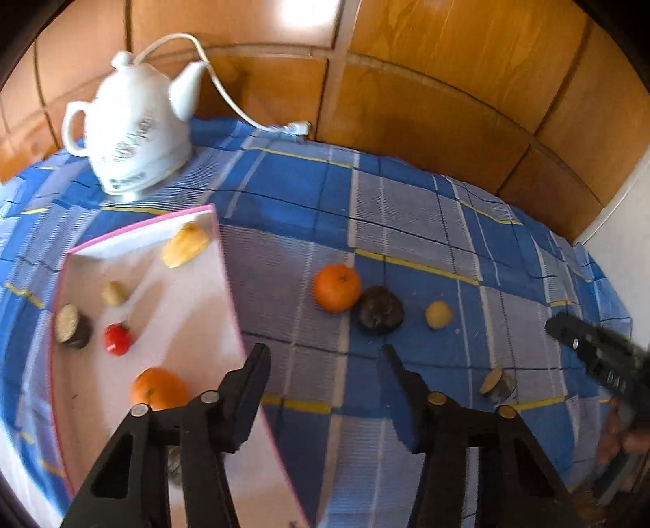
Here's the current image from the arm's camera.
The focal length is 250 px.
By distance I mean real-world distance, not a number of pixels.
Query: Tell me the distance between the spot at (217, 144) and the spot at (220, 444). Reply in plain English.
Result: I get 40.6 centimeters.
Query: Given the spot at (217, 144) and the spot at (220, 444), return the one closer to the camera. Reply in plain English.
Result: The spot at (220, 444) is closest.
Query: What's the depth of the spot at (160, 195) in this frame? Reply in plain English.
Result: The spot at (160, 195) sits about 25.4 centimeters away.
